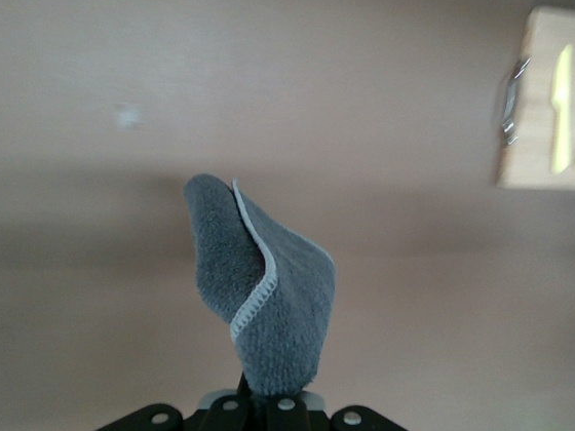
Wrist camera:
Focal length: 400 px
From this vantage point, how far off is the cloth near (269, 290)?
approx. 0.136 m
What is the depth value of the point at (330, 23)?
approx. 0.461 m
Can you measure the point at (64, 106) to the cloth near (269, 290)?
approx. 0.378 m
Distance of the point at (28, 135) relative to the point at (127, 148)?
approx. 0.095 m
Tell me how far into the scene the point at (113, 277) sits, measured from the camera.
approx. 0.463 m
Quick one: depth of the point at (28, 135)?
approx. 0.407 m
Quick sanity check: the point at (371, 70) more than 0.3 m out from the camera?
yes
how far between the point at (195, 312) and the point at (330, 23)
approx. 0.384 m
